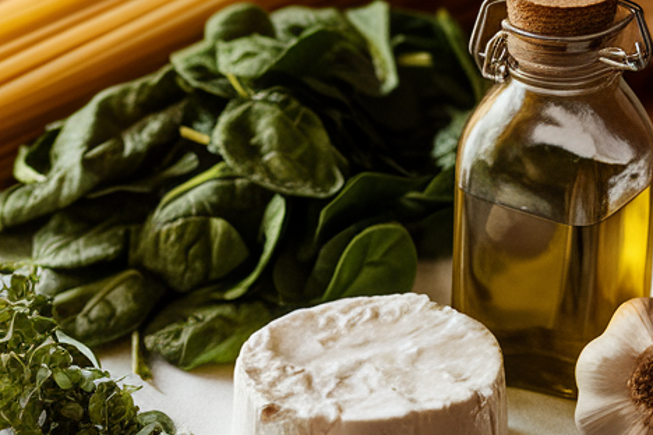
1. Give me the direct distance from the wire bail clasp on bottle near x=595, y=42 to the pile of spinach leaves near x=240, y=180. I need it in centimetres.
14.1 cm
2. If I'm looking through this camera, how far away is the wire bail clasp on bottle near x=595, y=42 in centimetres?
77.6 cm
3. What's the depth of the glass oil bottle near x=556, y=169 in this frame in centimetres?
79.2 cm
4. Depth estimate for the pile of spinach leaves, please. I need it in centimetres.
86.8 cm
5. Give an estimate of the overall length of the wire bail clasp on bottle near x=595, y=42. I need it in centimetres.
5.3 cm
